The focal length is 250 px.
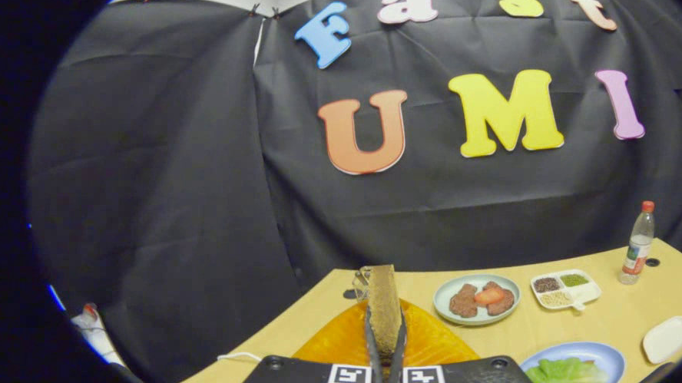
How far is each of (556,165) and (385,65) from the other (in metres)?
0.69

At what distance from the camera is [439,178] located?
2.365 ft

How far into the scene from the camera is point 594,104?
41.5 centimetres

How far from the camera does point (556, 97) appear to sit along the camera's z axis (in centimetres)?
49.4

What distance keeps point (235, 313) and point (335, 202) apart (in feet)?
1.91

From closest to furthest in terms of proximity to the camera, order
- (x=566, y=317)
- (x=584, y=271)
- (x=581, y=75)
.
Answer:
(x=566, y=317) → (x=584, y=271) → (x=581, y=75)

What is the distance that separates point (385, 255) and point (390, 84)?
678 millimetres

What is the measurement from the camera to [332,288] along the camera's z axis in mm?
658

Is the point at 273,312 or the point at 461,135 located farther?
the point at 273,312

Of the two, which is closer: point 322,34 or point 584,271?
point 584,271

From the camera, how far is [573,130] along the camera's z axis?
0.48m

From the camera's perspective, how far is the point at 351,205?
33.16 inches

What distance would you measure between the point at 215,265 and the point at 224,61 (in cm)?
82.3

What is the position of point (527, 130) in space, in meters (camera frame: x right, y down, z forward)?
(0.553, -0.220, 0.573)

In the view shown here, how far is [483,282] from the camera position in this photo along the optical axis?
0.49 metres

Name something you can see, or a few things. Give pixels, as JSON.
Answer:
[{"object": "orange ribbed dome", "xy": [427, 342]}, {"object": "pale blue round plate", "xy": [607, 359]}, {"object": "green leafy lettuce", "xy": [567, 378]}]

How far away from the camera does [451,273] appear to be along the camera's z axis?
0.62m

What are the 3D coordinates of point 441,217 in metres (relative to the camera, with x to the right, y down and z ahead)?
(0.314, 0.096, 0.726)
